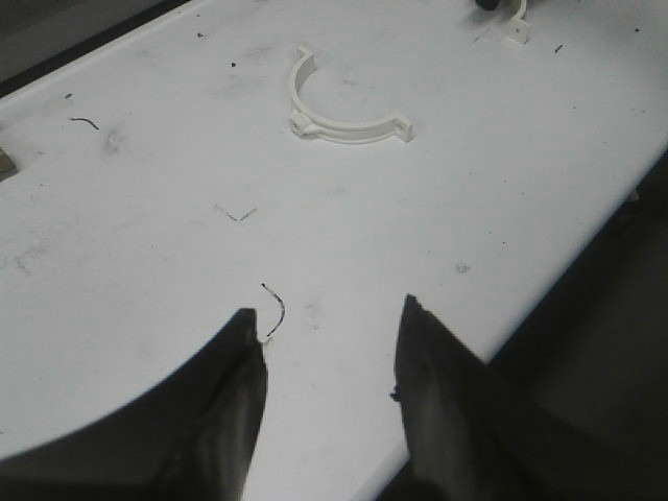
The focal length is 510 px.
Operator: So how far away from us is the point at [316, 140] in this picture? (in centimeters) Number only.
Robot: 46.2
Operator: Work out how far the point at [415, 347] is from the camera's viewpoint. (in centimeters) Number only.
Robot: 10.6
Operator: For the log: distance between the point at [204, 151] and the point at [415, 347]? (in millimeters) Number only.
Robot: 386
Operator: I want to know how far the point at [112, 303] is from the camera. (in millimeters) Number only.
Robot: 372
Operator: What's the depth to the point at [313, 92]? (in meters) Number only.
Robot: 0.498
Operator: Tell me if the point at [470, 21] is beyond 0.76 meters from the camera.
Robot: no
